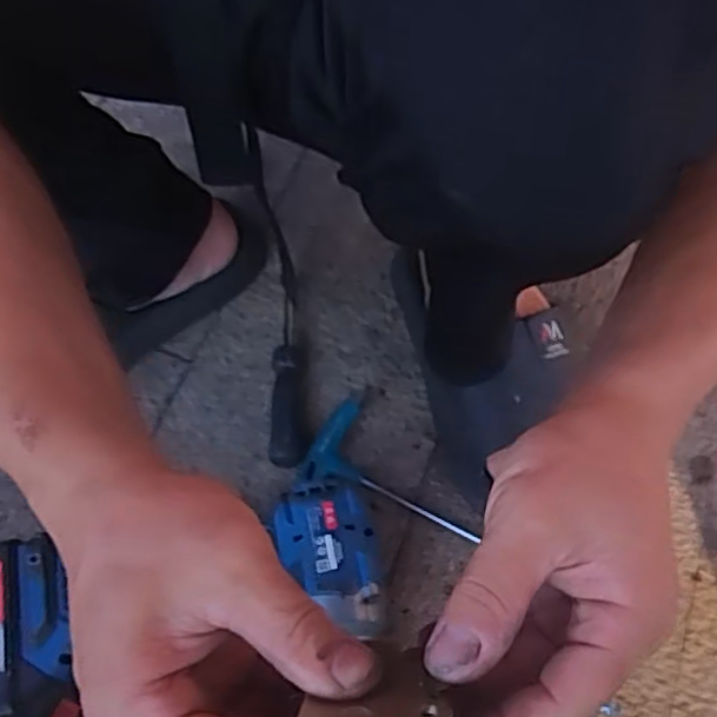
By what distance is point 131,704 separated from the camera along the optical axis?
0.217 meters

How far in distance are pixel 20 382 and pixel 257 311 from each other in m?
0.370

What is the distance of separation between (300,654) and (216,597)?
3.0cm

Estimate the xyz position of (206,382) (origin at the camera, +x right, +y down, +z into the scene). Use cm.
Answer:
(-11.3, 2.1, 60.8)

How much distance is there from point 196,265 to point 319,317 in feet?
0.322

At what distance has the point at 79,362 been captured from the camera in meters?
0.291

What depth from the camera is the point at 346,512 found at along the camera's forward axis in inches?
18.81

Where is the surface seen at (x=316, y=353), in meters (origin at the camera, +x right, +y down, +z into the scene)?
(-0.031, -0.001, 0.611)

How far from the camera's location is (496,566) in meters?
0.228

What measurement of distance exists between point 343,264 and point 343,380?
0.113 m

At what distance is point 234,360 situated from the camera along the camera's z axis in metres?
0.618

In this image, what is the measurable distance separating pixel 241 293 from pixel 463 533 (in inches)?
10.51

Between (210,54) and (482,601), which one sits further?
(210,54)

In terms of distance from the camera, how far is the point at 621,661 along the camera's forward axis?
216 millimetres

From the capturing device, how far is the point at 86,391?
0.281 m

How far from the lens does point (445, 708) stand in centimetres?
21.4

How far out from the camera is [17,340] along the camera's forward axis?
0.283 meters

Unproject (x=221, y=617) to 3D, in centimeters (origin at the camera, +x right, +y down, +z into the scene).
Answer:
(-4.1, 7.8, 23.0)
